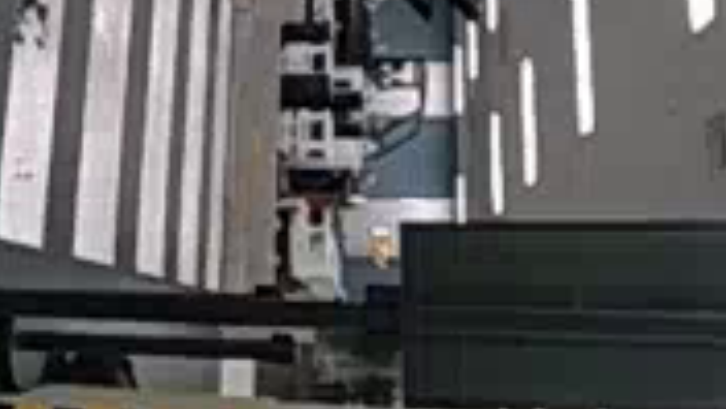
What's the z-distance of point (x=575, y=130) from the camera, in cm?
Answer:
It's about 724 cm away.
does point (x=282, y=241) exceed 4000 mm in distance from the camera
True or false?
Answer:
True.
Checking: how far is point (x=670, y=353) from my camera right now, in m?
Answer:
Close to 1.70 m.
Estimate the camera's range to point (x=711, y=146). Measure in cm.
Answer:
Somewhere near 456 cm.
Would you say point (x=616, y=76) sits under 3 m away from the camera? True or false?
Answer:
False.
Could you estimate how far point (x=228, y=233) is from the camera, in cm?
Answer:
Looks like 707 cm.
